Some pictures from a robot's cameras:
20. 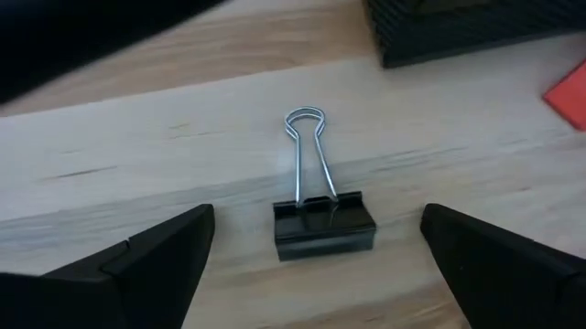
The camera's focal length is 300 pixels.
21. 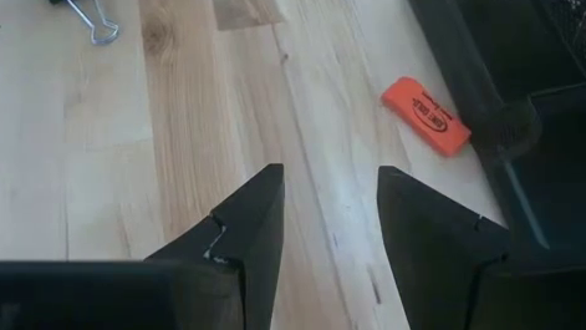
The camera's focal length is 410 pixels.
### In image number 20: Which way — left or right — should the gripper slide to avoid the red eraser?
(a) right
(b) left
b

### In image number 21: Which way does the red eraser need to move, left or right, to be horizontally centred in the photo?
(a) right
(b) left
b

